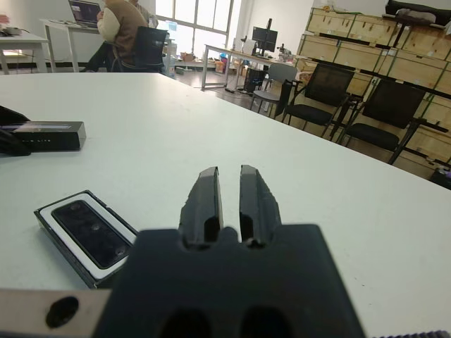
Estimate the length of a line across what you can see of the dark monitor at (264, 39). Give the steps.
Real span ≈ 46.4 cm
Edge pixels: (252, 37), (275, 41)
Span in the image = sqrt((275 - 252)^2 + (41 - 37)^2) = 23 px
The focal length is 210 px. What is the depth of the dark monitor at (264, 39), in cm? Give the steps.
Depth = focal length * real span / span in the image = 210 * 46.4 / 23 = 423.7 cm
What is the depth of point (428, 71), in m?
2.127
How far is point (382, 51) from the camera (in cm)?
237.2
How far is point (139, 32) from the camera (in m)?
2.043
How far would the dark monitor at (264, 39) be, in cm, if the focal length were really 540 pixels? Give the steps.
Depth = focal length * real span / span in the image = 540 * 46.4 / 23 = 1089.4 cm
